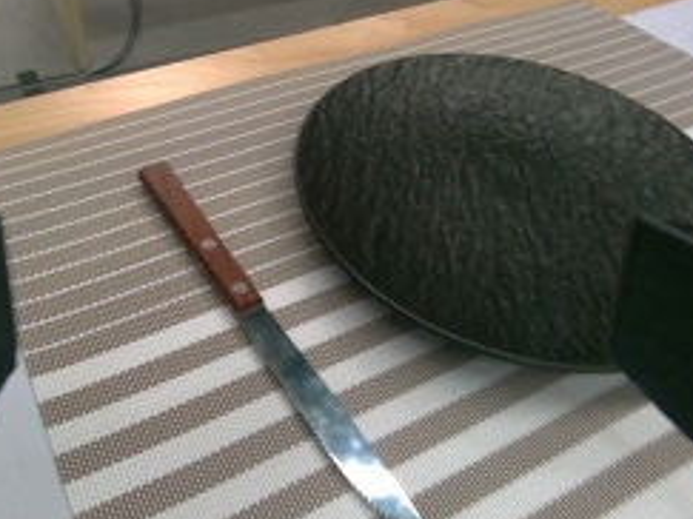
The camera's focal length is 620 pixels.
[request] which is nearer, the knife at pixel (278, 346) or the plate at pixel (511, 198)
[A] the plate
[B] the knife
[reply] [B]
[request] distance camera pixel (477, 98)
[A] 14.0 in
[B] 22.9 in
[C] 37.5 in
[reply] [A]
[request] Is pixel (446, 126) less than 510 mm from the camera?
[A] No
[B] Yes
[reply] [B]
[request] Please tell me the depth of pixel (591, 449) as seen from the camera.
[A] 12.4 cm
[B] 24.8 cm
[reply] [B]
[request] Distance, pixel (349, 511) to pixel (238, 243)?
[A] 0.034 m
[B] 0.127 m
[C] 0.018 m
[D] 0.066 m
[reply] [B]
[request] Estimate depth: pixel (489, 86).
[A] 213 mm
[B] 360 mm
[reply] [B]
